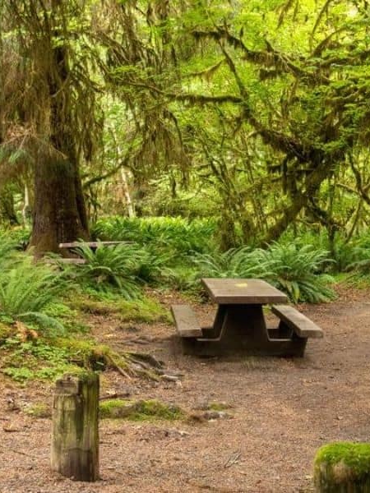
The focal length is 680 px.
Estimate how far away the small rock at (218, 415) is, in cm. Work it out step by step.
Opposite edges: (204, 416), (229, 414)
Physical span ≈ 20.9 cm
Span in the image = √((229 - 204)² + (416 - 414)²) = 25 px
Distance from the camera = focal length · physical span / span in the image = 680 · 20.9 / 25 = 568.5 cm
